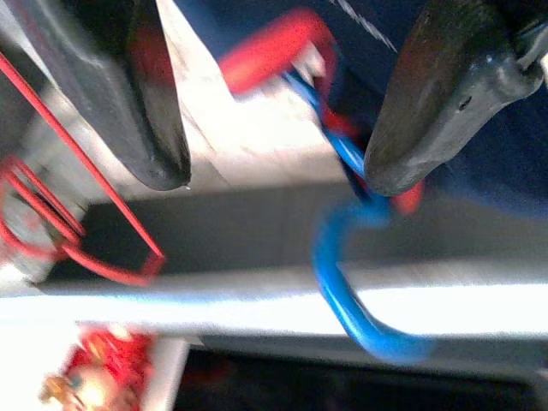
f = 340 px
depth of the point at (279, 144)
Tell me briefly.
105.5 cm from the camera.
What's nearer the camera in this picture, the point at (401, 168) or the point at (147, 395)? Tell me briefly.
The point at (401, 168) is nearer the lens.
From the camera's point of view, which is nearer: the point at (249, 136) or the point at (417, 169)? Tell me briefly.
Should be the point at (417, 169).
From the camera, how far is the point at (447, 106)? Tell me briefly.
6.3 cm or so.
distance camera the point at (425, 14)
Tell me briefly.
Its depth is about 7.3 cm.
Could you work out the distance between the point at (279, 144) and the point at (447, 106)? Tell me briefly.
~100.9 cm
